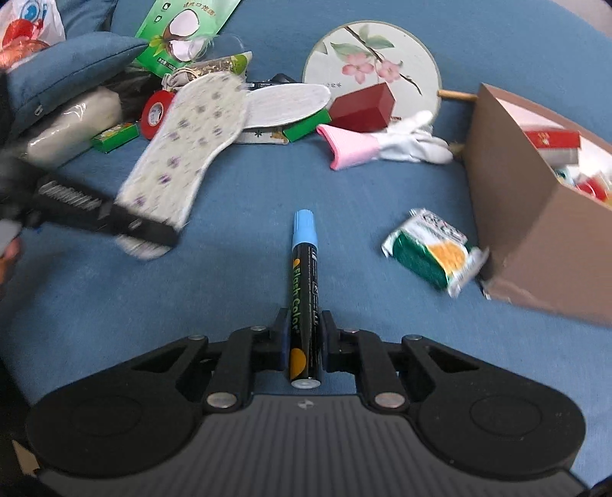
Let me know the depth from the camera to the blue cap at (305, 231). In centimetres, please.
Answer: Roughly 21.0 centimeters from the viewpoint.
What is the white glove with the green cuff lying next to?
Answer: The glove's cuff is pink, not green; it lies by a dark red box.
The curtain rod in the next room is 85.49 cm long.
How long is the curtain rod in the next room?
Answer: 85.49 cm
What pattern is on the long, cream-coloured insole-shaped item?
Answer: It has a scattered pattern of small purplish flower-like marks.
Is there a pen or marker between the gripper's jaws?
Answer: Yes, a dark marker is between the gripper's jaws.
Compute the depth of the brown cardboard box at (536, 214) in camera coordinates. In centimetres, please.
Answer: Maybe 14.1 centimeters.
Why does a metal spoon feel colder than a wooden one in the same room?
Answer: Metal conducts heat away from your hand faster than wood does.
